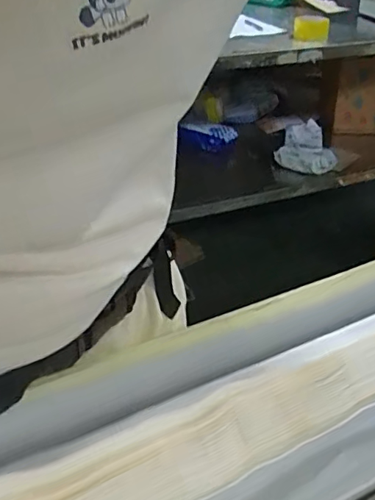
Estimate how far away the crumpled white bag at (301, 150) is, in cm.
184.2
